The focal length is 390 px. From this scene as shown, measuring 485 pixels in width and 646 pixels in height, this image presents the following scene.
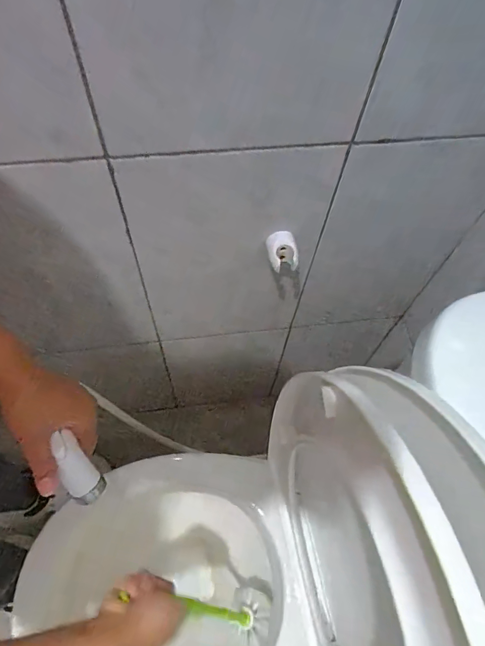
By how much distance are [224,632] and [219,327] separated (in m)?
0.519

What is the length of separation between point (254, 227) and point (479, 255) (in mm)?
340

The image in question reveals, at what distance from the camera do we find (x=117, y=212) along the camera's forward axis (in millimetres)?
446

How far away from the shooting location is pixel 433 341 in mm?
338

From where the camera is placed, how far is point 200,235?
0.514 meters

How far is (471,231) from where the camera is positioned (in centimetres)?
56.2

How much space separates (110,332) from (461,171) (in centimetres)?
50.1

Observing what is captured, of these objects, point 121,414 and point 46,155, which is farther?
point 121,414

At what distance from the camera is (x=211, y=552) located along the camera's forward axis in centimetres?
76.7

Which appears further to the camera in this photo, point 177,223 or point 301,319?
point 301,319

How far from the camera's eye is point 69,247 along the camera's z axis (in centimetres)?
46.3

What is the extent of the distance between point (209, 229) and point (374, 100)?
0.747ft

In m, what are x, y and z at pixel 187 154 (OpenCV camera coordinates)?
(-0.056, -0.169, 0.394)

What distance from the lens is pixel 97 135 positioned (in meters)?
0.363

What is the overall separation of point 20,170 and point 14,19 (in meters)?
0.127

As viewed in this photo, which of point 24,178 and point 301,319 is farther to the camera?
point 301,319

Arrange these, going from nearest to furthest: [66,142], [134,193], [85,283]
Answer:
[66,142] < [134,193] < [85,283]

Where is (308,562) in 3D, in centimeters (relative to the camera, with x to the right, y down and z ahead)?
(8.1, 30.0, 49.8)

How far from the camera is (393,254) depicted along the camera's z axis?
61.3 centimetres

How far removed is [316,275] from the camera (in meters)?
0.680

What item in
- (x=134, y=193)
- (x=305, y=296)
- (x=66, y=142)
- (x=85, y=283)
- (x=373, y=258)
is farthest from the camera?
(x=305, y=296)

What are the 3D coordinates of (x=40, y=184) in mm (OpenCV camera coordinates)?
(-203, -140, 389)

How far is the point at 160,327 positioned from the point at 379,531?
0.503 metres
